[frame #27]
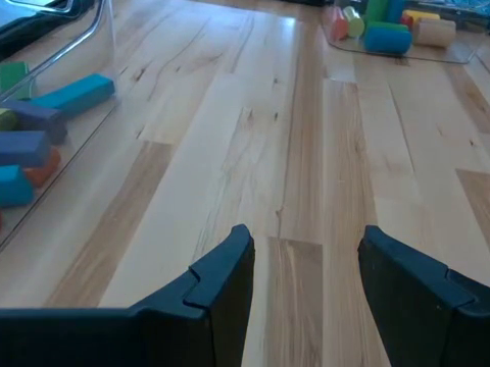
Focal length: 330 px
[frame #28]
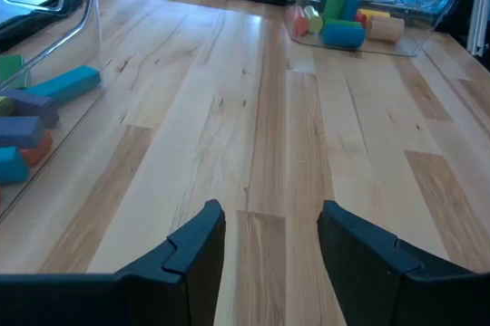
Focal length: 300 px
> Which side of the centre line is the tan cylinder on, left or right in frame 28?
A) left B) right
B
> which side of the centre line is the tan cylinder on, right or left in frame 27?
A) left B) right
B
